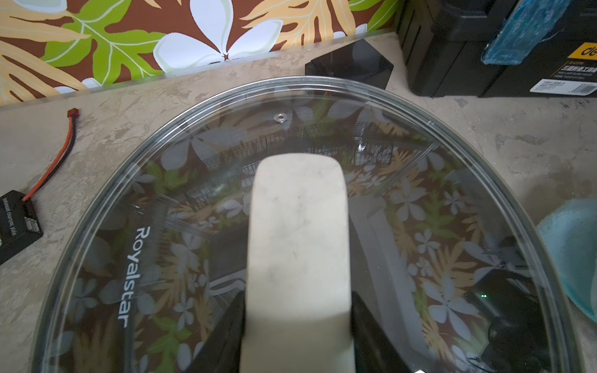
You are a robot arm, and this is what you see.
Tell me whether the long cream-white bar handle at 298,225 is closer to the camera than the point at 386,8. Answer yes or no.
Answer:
yes
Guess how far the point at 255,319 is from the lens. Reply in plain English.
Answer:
The point at 255,319 sits 8.0 cm from the camera.
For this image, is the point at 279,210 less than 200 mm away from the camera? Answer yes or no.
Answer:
yes
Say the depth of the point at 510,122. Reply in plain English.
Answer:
From where the picture was taken, the point at 510,122 is about 30.3 cm away.
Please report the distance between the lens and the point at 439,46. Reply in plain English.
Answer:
The depth of the point at 439,46 is 25.9 cm.
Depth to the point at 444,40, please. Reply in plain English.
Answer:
In this image, the depth of the point at 444,40 is roughly 24.7 cm.
